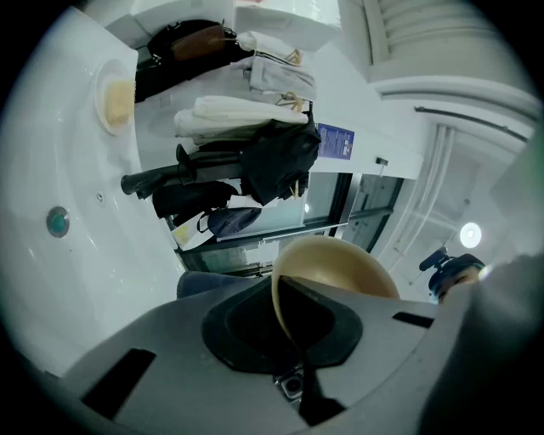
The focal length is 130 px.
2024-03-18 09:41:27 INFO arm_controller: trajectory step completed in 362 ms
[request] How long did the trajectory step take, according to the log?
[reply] The trajectory step took 362 ms.
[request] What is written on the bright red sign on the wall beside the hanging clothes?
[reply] The sign is blue or purple, not red.
[request] Straight-line distance, the spot near column 336, row 267 to pixel column 334, row 235?
[reply] Around 227 cm.
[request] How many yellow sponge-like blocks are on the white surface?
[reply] There is one yellow sponge-like block on the white surface.
[request] Is the spot near column 336, row 267 or pixel column 270, row 256 the nearer one?
[reply] The spot near column 336, row 267.
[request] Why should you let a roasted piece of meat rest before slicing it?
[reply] Resting lets the juices settle back through the meat, so less runs out when you slice it.
[request] Pixel column 330, row 290 to pixel column 270, row 256, how far?
[reply] Around 209 cm.
[request] What's the camera depth reading for pixel column 354, row 234?
[reply] Around 268 cm.
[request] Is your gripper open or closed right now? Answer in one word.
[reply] Closed
